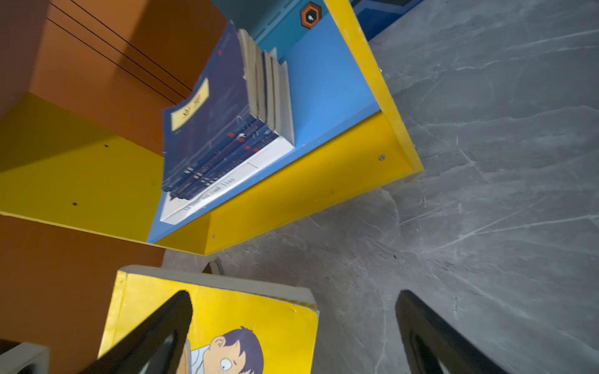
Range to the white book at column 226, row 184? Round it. approx. 28 cm
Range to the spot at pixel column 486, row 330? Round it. approx. 19 cm
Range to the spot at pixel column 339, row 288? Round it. approx. 29 cm
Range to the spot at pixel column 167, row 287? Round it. approx. 16 cm
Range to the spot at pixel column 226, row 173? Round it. approx. 26 cm
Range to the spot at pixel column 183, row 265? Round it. approx. 59 cm
